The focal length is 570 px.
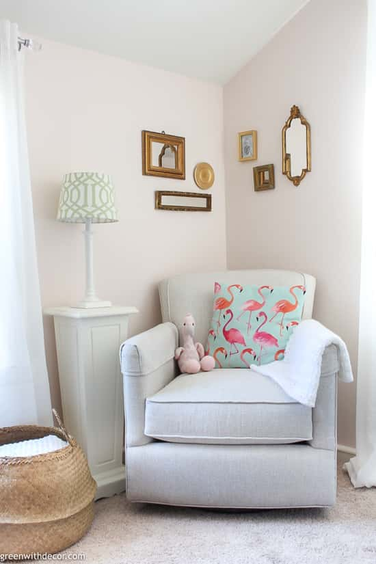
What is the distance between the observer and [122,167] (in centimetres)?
290

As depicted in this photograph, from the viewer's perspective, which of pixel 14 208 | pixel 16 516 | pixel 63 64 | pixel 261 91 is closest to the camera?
pixel 16 516

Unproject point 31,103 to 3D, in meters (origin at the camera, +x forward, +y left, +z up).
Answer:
(2.55, 0.70, 0.80)

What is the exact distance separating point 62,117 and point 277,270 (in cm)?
130

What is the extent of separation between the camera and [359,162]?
269 cm

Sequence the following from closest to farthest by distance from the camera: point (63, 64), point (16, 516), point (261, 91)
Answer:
1. point (16, 516)
2. point (63, 64)
3. point (261, 91)

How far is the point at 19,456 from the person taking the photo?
1.96 m

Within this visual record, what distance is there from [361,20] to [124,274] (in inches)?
65.3

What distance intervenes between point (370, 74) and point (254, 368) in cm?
136

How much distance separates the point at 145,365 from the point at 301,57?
1847 millimetres

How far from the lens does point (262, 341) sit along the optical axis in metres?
2.60

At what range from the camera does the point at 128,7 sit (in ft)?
8.59

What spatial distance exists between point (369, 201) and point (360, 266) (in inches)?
14.1

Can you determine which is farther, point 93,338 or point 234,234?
point 234,234

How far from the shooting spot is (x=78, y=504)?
76.4 inches

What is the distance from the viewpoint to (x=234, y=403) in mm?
2074

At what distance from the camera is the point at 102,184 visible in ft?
7.91

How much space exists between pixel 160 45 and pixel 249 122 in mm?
668

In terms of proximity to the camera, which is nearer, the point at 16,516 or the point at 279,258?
the point at 16,516

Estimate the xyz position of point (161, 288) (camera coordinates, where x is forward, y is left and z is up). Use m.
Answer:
(2.95, 0.14, -0.03)

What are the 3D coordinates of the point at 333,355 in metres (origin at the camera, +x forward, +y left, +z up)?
(2.04, -0.52, -0.26)

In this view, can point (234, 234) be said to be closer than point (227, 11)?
No

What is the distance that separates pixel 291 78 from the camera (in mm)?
2998
